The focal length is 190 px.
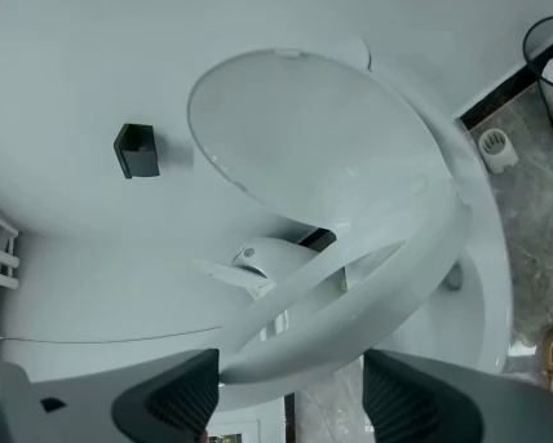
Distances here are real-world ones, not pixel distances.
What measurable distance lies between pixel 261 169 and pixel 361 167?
188 millimetres

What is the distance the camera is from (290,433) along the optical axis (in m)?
1.062

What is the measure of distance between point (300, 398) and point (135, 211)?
5.839 feet

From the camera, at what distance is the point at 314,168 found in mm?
355

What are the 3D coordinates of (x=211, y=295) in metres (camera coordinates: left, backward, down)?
(0.532, -1.450, 0.577)

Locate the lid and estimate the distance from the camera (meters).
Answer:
[313, 146], 0.315 meters

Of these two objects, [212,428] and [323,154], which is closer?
[323,154]

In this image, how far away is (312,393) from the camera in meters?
1.043

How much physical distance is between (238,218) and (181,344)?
104.4 cm

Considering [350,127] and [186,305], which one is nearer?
[350,127]

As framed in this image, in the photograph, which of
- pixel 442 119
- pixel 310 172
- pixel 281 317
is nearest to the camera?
pixel 442 119

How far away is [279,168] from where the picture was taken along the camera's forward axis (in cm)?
37.7

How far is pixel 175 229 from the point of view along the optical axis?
4.000ft

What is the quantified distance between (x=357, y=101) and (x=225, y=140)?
225 millimetres

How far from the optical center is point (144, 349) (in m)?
1.090

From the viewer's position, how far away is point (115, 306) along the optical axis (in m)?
1.152

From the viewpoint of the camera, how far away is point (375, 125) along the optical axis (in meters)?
0.251

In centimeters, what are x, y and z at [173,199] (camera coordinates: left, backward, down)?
(51.8, -94.3, -12.2)
